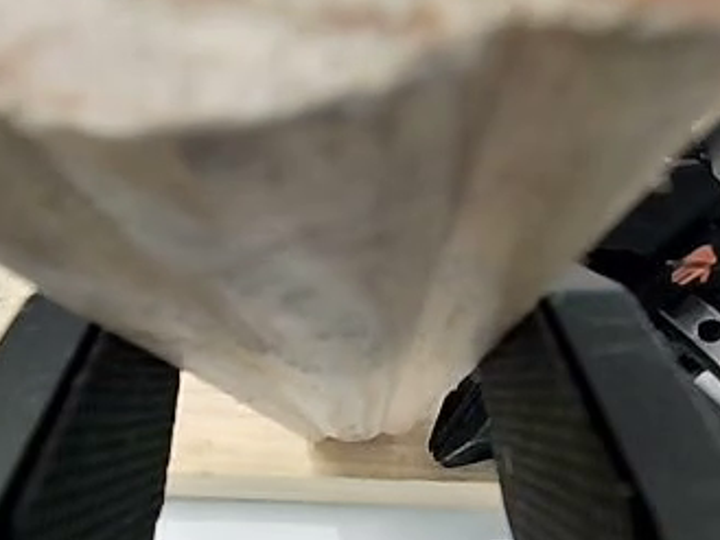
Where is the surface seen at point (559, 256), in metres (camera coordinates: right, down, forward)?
(0.019, -0.001, 0.063)

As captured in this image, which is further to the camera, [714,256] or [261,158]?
[714,256]

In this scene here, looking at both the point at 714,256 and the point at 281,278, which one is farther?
the point at 714,256

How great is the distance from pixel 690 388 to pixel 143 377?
5.7 cm

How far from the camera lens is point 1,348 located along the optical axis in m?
0.07

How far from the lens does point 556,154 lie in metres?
0.05

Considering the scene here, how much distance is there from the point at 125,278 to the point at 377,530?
16.7cm

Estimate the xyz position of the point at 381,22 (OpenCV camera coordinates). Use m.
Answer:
(0.001, -0.016, 0.042)

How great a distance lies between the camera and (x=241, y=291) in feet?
0.20

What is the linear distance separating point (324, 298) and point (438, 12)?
30 millimetres

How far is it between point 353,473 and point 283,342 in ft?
0.45

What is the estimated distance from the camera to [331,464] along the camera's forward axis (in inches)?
7.93

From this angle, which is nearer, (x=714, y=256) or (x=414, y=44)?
(x=414, y=44)

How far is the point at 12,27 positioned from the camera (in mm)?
42

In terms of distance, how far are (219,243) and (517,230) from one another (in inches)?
1.01

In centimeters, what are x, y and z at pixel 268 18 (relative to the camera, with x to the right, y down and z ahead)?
(-0.6, -1.7, 4.2)

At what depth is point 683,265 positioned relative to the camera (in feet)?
0.56

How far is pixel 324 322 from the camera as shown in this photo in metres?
0.07

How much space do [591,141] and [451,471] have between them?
0.17 m

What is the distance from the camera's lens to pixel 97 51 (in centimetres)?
4.2

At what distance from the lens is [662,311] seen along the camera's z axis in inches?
6.91
